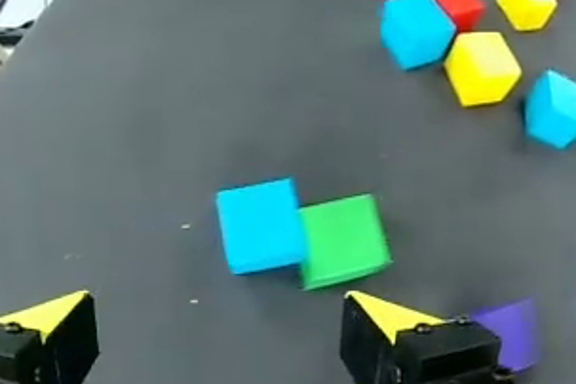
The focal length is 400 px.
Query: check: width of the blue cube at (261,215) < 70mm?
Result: yes
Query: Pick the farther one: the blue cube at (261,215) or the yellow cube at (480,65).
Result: It would be the yellow cube.
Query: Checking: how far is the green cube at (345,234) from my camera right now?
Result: 14.8cm from the camera.
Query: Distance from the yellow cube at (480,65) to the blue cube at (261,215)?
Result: Somewhere around 14.0cm.
